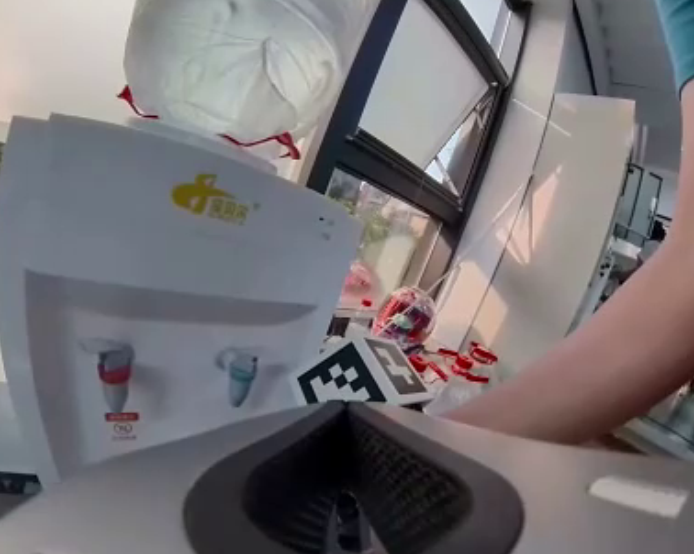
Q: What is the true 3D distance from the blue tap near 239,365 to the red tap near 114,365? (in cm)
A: roughly 10.2 cm
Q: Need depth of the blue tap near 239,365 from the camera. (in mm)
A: Around 231 mm.
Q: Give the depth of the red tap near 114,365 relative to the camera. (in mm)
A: Looks like 163 mm.
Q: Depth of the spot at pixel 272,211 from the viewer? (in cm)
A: 20.4 cm or so.
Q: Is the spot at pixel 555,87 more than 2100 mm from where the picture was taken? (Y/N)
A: N
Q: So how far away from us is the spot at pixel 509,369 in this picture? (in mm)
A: Its depth is about 1138 mm.
